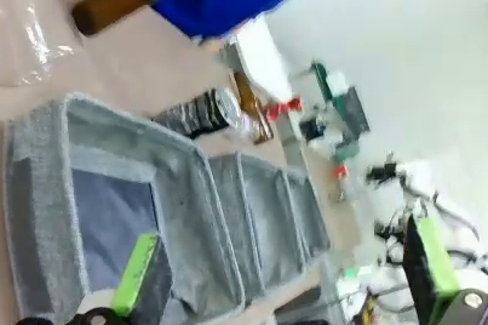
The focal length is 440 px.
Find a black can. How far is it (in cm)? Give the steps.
Pixel: (211, 112)
Edges: (193, 99), (202, 134)
Size in pixels = sqrt((202 - 193)**2 + (134 - 99)**2) = 36 px
Physical size ~ 5.1 cm
Distance = focal length * physical size / size in pixels = 440 * 5.1 / 36 = 62.3 cm
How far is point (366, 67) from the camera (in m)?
3.774
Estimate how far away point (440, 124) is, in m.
3.359
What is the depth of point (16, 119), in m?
0.381
